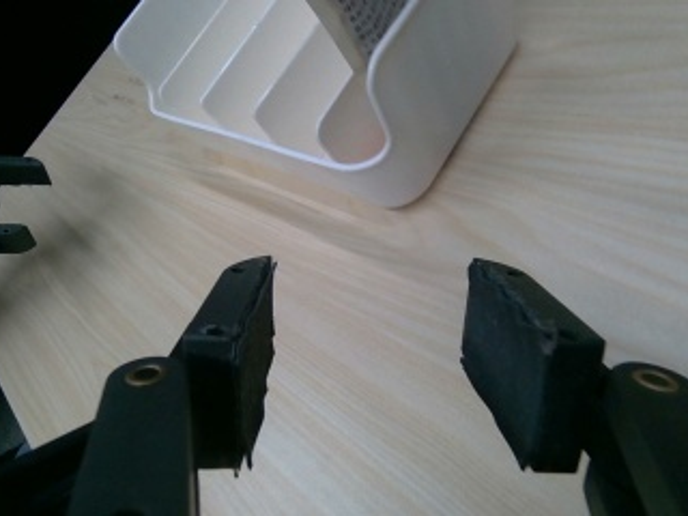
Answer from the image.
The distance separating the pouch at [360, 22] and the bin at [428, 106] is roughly 5 centimetres.
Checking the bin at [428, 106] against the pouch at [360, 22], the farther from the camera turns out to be the bin.
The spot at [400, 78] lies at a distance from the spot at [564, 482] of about 16 centimetres.
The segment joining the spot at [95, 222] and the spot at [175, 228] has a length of 11 centimetres.
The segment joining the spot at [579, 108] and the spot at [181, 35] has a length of 27 centimetres.
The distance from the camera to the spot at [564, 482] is 17 centimetres.
